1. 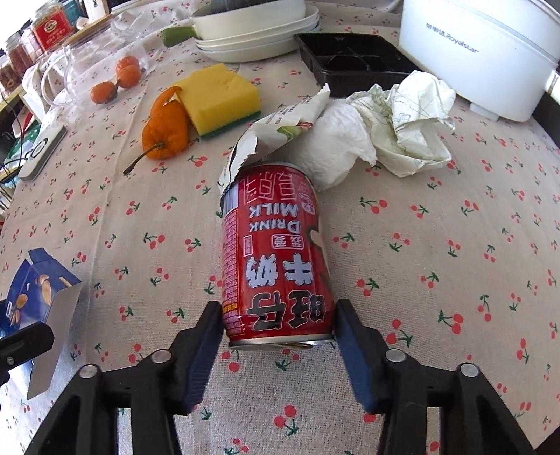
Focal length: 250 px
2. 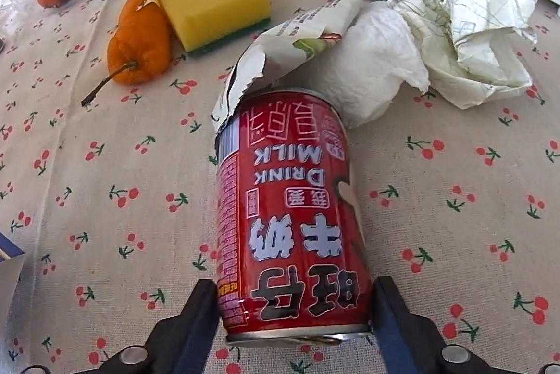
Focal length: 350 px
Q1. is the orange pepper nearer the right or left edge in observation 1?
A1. left

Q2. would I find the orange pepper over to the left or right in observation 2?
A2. left

